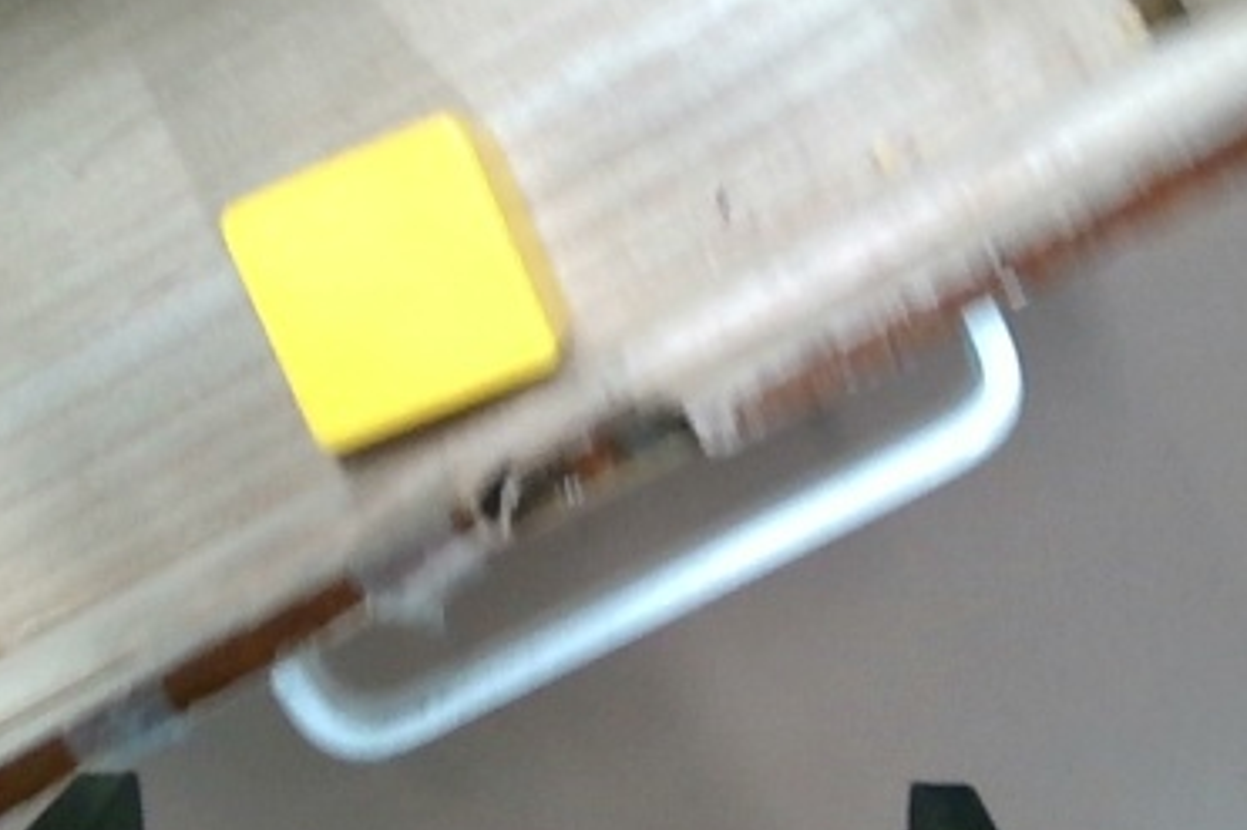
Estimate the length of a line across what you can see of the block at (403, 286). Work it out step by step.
Physical span ≈ 5.4 cm
Endpoints: (342, 151), (462, 417)
Apparent span = √((462 − 342)² + (417 − 151)²) = 292 px
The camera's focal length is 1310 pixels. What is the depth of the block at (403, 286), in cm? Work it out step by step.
Distance = focal length × physical span / apparent span = 1310 × 5.4 / 292 = 24.2 cm
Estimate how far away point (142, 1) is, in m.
0.28
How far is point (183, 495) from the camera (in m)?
0.29
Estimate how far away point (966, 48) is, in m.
0.28
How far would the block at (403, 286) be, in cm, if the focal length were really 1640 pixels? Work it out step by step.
Distance = focal length × physical span / apparent span = 1640 × 5.4 / 292 = 30.3 cm
